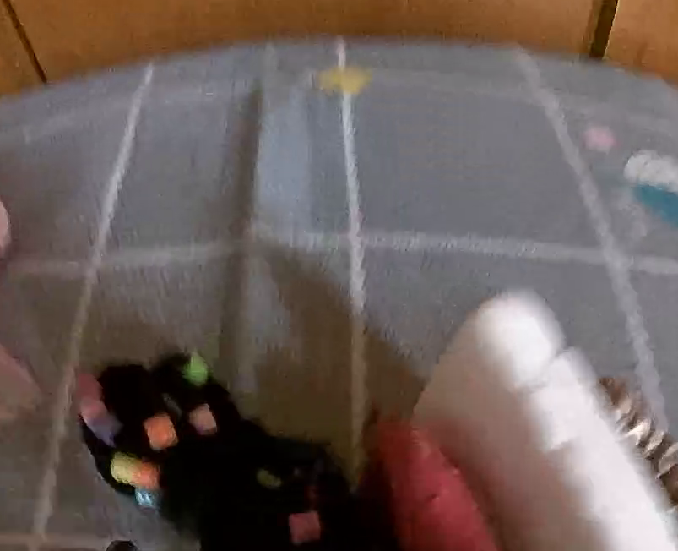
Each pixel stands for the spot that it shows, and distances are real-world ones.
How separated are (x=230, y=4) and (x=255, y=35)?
26mm

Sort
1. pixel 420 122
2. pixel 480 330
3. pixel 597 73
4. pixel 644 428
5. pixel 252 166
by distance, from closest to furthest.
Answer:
pixel 480 330 < pixel 644 428 < pixel 252 166 < pixel 420 122 < pixel 597 73

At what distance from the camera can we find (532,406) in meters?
0.089

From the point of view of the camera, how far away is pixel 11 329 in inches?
6.53

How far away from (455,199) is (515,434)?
12.7cm

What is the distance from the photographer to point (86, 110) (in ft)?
0.824

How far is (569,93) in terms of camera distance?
0.261 m

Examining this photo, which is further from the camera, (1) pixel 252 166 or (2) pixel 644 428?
(1) pixel 252 166

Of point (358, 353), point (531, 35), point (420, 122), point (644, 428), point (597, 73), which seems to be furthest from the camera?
point (531, 35)

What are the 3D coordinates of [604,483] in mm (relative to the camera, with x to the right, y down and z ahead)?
(50, 33, 80)

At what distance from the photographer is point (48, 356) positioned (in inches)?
6.24

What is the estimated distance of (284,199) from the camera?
199 millimetres

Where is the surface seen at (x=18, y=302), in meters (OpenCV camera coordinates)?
(-0.122, 0.004, 0.174)

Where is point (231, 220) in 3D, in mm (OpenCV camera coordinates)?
(-40, -21, 194)

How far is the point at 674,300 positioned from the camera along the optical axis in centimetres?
17.9

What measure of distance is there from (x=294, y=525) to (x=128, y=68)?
0.275 m

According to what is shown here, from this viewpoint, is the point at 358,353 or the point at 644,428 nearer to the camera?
the point at 644,428

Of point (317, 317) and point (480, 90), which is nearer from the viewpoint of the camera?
point (317, 317)

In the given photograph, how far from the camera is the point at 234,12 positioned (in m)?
0.295

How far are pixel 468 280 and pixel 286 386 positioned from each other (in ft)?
0.241

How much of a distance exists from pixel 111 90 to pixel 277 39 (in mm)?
111

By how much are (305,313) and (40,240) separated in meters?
0.119

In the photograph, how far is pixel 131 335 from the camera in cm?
16.4
